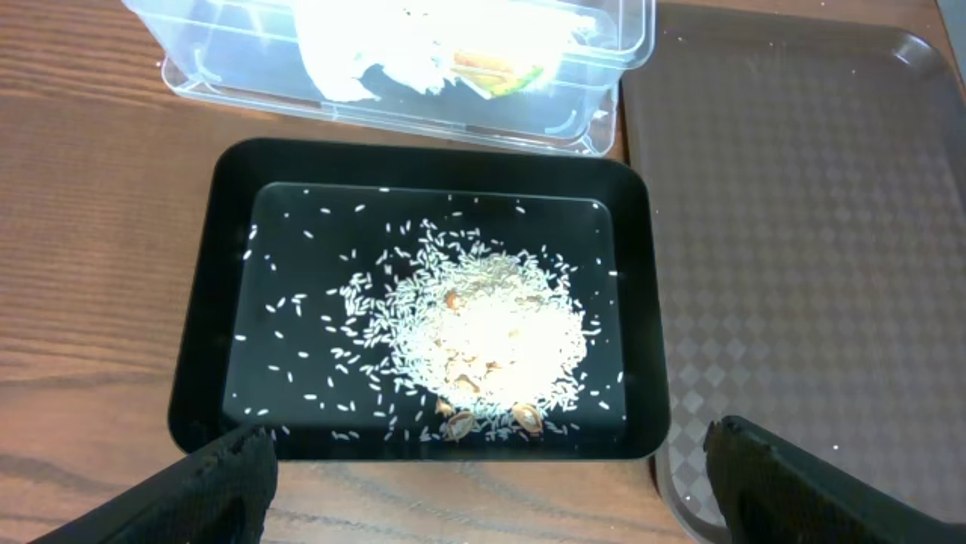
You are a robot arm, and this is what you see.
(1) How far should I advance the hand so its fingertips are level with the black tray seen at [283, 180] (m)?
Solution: about 0.253 m
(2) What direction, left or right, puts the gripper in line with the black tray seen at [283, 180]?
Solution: left
